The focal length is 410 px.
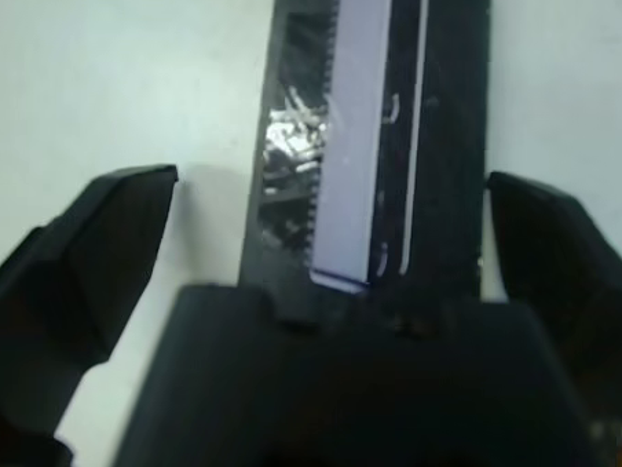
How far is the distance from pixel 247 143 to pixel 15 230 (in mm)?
78

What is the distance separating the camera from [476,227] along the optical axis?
93mm

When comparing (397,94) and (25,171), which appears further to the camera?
(25,171)

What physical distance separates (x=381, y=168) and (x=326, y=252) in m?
0.02

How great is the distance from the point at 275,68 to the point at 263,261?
4.9cm

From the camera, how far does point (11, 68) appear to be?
13.9 centimetres

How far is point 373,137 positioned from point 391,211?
0.74 inches

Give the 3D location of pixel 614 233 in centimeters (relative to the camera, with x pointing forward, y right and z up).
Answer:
(11.7, 9.1, 0.0)

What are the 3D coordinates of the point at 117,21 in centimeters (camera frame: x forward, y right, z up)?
(13.8, -6.5, 7.2)

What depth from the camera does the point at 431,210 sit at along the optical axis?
0.09m

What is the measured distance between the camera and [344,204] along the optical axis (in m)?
0.10

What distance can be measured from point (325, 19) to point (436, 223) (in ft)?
0.19

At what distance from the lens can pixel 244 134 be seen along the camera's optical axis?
0.13 meters

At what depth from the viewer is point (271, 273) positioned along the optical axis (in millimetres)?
95

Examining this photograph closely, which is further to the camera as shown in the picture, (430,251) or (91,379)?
(91,379)

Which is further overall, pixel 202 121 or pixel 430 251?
pixel 202 121

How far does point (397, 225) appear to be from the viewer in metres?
0.09

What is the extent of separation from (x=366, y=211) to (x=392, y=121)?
0.076ft

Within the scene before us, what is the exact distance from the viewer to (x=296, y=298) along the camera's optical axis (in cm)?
9.2

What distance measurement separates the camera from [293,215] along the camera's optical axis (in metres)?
0.10

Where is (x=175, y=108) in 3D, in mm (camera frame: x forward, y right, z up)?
(133, -44, 41)
